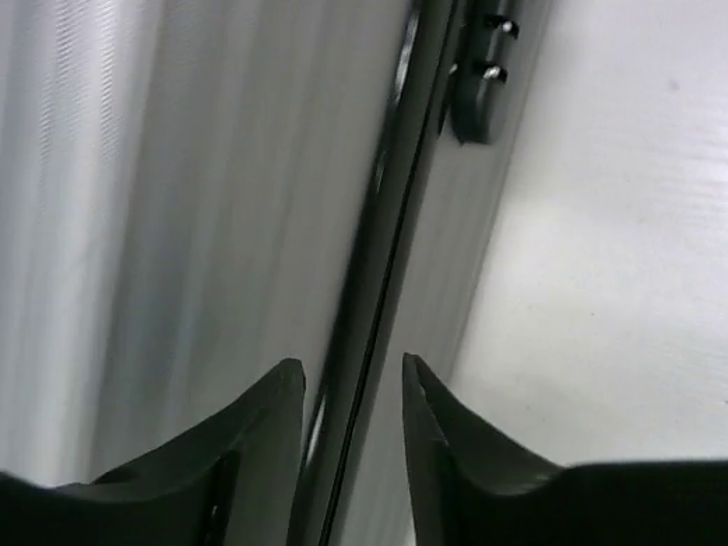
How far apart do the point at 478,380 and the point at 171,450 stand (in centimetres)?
22.6

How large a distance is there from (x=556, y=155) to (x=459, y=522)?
0.792ft

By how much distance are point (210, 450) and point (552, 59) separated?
10.33 inches

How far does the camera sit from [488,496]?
0.174 feet

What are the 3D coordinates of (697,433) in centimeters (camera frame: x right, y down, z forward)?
(14.7, 7.0, 23.1)

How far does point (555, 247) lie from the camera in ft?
0.883

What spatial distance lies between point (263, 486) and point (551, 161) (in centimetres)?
22.8

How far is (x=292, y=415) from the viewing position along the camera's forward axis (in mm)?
133

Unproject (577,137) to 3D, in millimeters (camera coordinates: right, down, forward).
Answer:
(105, -67, 265)

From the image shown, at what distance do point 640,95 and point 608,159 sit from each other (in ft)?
0.104

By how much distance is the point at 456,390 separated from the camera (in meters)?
0.294

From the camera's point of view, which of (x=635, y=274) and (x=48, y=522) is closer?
(x=48, y=522)

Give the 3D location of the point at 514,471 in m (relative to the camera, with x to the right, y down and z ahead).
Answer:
(0.020, 0.026, 0.069)

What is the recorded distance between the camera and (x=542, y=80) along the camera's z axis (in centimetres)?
27.5

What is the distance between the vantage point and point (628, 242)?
0.825 feet

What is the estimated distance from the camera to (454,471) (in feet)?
0.230

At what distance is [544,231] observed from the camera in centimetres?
27.2

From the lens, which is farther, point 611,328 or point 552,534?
point 611,328

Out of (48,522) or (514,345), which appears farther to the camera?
(514,345)

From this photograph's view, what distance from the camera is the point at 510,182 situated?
0.282 meters

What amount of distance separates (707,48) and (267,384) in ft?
0.801
